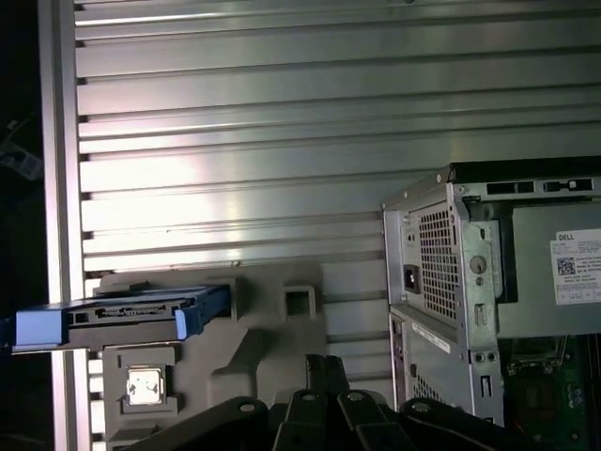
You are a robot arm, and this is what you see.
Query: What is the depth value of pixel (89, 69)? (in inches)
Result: Approx. 14.9 in
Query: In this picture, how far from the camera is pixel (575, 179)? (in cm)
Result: Approx. 20.7 cm
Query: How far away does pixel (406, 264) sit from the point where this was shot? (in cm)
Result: Approx. 33.9 cm
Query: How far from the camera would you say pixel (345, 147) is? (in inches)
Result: Approx. 14.9 in
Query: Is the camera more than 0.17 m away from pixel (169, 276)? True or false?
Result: True
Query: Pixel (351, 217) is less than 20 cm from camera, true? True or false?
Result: False
